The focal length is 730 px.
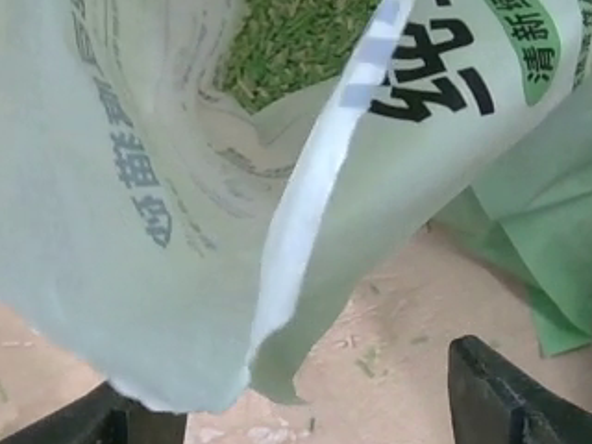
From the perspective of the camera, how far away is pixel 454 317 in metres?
0.275

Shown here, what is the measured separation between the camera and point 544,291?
0.245m

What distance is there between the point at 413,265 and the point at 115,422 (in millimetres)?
200

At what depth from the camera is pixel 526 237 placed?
9.37 inches

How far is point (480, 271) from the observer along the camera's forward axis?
0.275 meters

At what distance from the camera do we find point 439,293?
0.278 metres

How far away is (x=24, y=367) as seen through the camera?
0.331 metres

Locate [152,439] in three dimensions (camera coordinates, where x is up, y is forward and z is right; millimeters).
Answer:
(-34, 111, -22)

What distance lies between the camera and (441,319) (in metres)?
0.276

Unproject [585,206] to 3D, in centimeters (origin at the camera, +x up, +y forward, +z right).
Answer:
(0.5, 23.9, 9.6)

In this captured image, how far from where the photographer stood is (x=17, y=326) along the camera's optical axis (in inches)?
13.31

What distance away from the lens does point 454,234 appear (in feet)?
0.908

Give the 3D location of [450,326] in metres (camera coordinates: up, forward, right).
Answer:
(-0.040, 0.274, 0.059)
